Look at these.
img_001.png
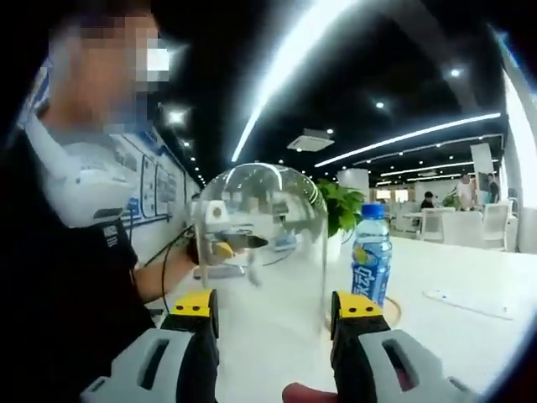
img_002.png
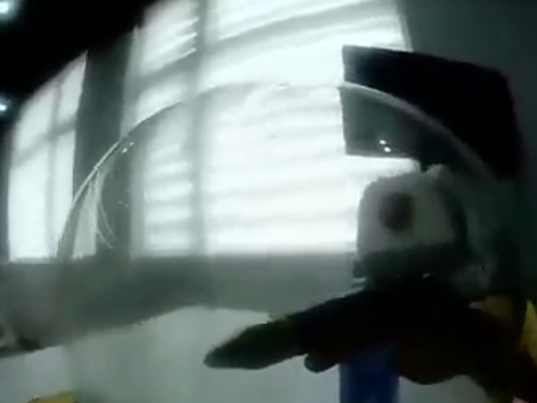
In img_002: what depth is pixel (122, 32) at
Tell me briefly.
Approximately 7.1 ft.

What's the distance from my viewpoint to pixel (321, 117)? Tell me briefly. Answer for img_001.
10.4 ft, roughly.

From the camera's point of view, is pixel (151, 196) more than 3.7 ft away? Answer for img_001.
Yes

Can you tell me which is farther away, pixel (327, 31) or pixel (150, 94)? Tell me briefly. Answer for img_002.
pixel (150, 94)

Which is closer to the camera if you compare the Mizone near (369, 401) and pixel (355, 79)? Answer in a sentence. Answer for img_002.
The closer one is the Mizone near (369, 401).

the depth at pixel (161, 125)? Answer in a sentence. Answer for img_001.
The camera is 9.9 ft from pixel (161, 125).

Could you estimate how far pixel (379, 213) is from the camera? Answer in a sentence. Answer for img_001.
That's 0.8 ft.

